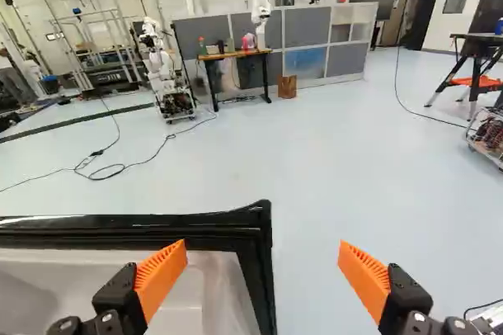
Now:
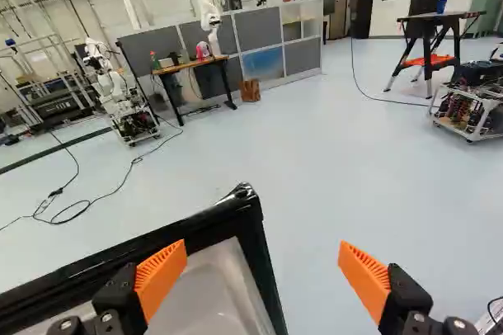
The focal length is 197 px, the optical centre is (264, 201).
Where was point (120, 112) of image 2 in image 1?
[164, 90]
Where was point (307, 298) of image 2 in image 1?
[300, 284]
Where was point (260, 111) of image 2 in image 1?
[293, 108]
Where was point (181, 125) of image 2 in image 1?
[216, 110]
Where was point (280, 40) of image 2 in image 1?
[326, 41]
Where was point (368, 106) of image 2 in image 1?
[403, 119]
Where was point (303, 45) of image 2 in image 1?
[349, 49]
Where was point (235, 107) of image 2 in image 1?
[270, 101]
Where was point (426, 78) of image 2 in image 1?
[471, 100]
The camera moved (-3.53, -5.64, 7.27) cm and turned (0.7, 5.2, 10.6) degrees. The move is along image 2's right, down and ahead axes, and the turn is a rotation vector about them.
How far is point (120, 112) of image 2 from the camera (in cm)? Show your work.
In image 1: (164, 90)
Lens distortion: small
Without the rotation = (164, 90) rotated by (-0.7, -5.2, -10.6) degrees = (121, 110)
Disparity in y = 110 - 112 = -2 px, too small to triangulate
Depth: about 247.4 cm
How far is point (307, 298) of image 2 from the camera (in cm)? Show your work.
In image 1: (300, 284)
Lens distortion: small
Without the rotation = (300, 284) rotated by (-0.7, -5.2, -10.6) degrees = (297, 279)
Disparity in y = 279 - 298 = -19 px
Pixels from centre = 279 - 201 = 78 px
Depth = (focal length * move down - pixels from centre * move ahead) / disparity = (197 * (-5.64) - 78 * 7.27) / (-19) = (-1111.08 - 567.06) / (-19) = -1678.14 / (-19) = 88.3 cm
